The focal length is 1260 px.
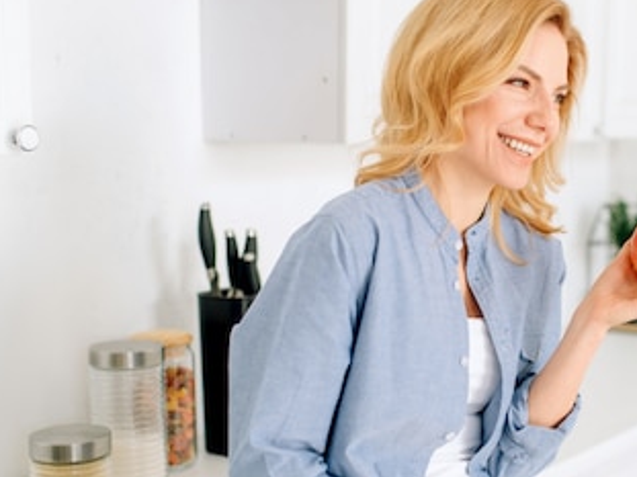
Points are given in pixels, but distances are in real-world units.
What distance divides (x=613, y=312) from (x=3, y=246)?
901 millimetres

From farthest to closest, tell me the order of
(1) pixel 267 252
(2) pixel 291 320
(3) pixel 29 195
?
(1) pixel 267 252
(3) pixel 29 195
(2) pixel 291 320

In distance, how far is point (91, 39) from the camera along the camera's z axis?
1.96 metres

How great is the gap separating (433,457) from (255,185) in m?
0.89

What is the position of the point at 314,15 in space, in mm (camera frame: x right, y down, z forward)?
(-5, -336, 1918)

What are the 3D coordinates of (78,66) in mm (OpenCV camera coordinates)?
(-359, -259, 1949)

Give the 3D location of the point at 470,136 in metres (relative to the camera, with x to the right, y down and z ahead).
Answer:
(0.17, -0.11, 1.39)

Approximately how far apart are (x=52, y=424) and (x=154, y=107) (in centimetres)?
53

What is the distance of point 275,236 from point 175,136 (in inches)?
11.6

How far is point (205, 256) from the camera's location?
200cm

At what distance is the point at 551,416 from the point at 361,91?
2.08ft

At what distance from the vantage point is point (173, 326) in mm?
2122

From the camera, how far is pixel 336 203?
136 cm

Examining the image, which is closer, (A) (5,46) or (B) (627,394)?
(A) (5,46)

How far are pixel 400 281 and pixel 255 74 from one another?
0.77 m

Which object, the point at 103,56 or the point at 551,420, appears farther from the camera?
the point at 103,56

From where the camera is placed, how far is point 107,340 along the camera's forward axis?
1989mm

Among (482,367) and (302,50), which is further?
(302,50)

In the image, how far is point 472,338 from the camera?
1.47m

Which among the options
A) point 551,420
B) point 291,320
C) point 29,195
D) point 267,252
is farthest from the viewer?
point 267,252

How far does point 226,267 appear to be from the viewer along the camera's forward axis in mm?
2139

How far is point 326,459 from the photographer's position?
1.35m

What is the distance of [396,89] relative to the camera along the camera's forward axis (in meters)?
1.41
